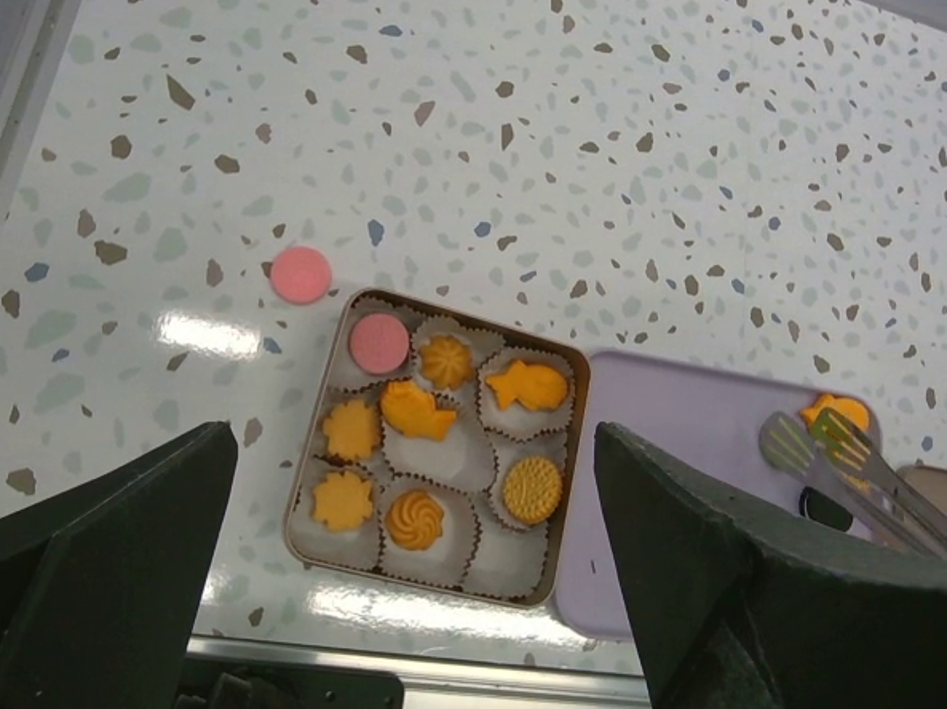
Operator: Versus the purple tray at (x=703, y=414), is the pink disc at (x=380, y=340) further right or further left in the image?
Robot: Left.
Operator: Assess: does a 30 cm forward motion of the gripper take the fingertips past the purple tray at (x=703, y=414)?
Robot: Yes.
